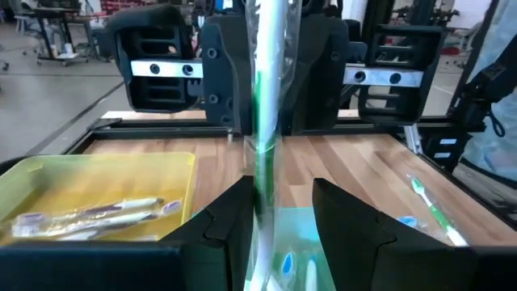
Operator: Please state the horizontal and vertical adjustment that aligns the gripper's axis with the wrapper at (x=260, y=190). Measure in cm.
Robot: Left by 1.0 centimeters, up by 0.5 centimeters.
Operator: What two moves in the plane at right angles to the fingers would put the TCP in line with the toothbrush at (x=266, y=96)?
A: left by 0.8 centimeters, down by 4.1 centimeters B: left by 0.8 centimeters, up by 4.1 centimeters
Robot: B
